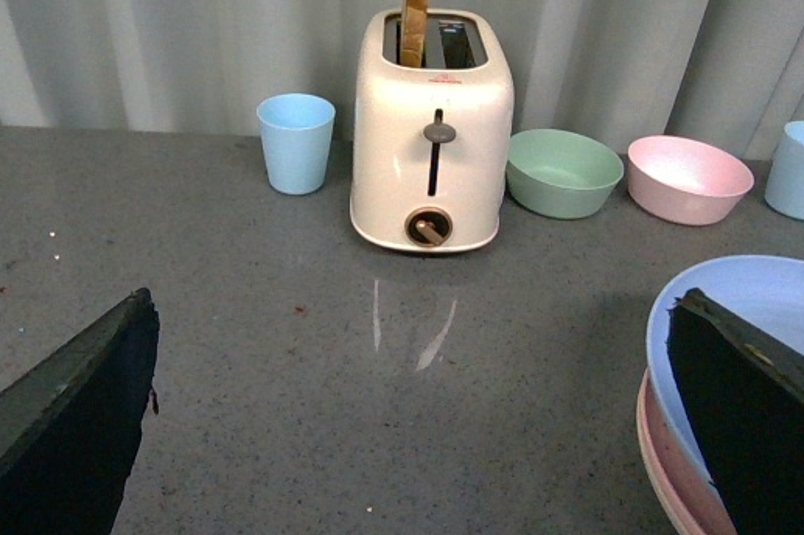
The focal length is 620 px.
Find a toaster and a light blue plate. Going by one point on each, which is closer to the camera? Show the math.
Toaster: pixel (434, 117), depth ≈ 47.8 cm
Light blue plate: pixel (800, 300), depth ≈ 39.4 cm
Comparison: 39.4 < 47.8
Answer: light blue plate
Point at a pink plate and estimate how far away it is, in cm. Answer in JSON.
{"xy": [700, 518], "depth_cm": 29.5}
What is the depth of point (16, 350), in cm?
45.3
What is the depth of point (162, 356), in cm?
45.3
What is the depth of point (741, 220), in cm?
63.3
